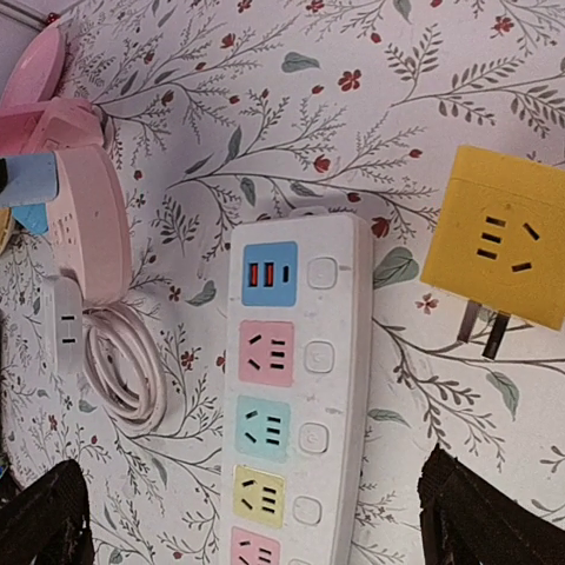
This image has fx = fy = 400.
Compared with the fingertips, the yellow cube adapter at pixel (506, 237) sits off to the side by 3.6 inches right.
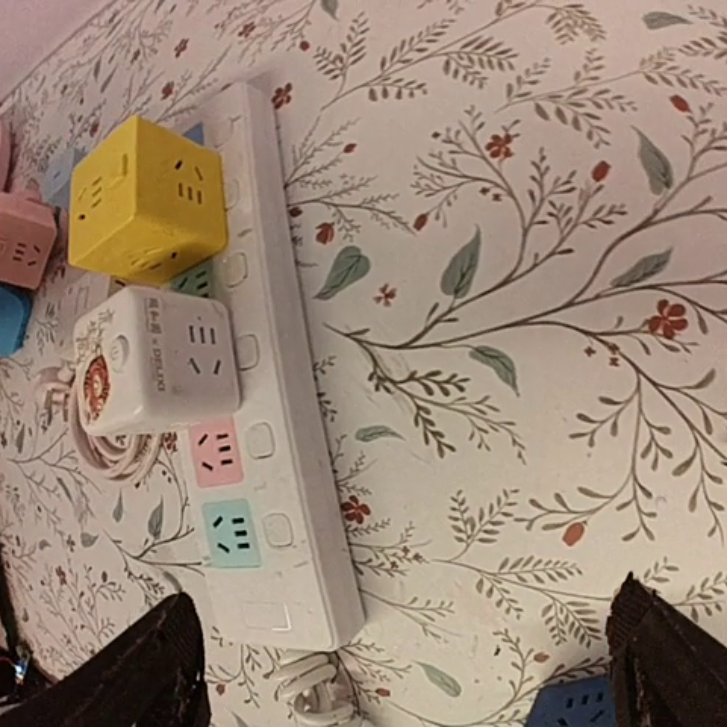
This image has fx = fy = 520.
Compared with the fingertips, the white power strip at pixel (264, 167) sits off to the side by 2.8 inches left.
